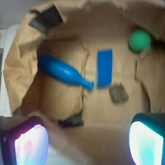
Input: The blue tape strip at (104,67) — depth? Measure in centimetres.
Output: 20.8 cm
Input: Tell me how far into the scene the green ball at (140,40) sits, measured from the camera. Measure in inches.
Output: 8.0 in
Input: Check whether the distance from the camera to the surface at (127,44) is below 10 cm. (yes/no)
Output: no
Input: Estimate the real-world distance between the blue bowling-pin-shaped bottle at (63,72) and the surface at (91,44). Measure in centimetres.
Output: 8.7 cm
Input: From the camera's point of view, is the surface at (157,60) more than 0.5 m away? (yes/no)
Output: no
